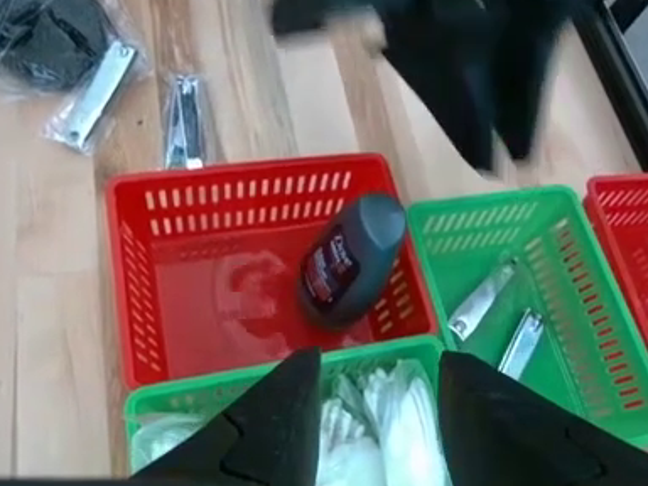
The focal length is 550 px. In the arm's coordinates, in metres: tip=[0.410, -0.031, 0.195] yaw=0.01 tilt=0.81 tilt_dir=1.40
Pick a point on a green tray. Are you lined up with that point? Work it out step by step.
Green tray: pixel (591, 372)
Going straight down, the gripper lands at: (276, 466)
Offset right in the picture ≈ 0.187 m
Offset up in the picture ≈ 0.056 m
Picture right, in the arm's axes = (cos(yaw), sin(yaw)) = (cos(0.01), sin(0.01)) = (1.000, 0.010)
Picture up, in the arm's axes = (-sin(yaw), cos(yaw)) = (-0.010, 1.000)
Move = offset right * picture right + offset up * picture up = 0.187 * (1.000, 0.010) + 0.056 * (-0.010, 1.000) = (0.186, 0.058) m
Target = tip + move = (0.410, -0.031) + (0.186, 0.058) = (0.596, 0.027) m
Length of the move = sqrt(0.186^2 + 0.058^2) = 0.195 m
Lined up (within 0.02 m)? 0.195 >= 0.02, so no
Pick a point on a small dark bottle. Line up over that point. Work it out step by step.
Small dark bottle: pixel (348, 262)
Going straight down, the gripper lands at: (276, 466)
Offset right in the picture ≈ 0.019 m
Offset up in the picture ≈ 0.080 m
Picture right, in the arm's axes = (cos(yaw), sin(yaw)) = (cos(0.01), sin(0.01)) = (1.000, 0.010)
Picture up, in the arm's axes = (-sin(yaw), cos(yaw)) = (-0.010, 1.000)
Move = offset right * picture right + offset up * picture up = 0.019 * (1.000, 0.010) + 0.080 * (-0.010, 1.000) = (0.018, 0.080) m
Target = tip + move = (0.410, -0.031) + (0.018, 0.080) = (0.428, 0.049) m
Length of the move = sqrt(0.018^2 + 0.080^2) = 0.082 m
Lined up before the move (within 0.02 m)? 0.082 >= 0.02, so no
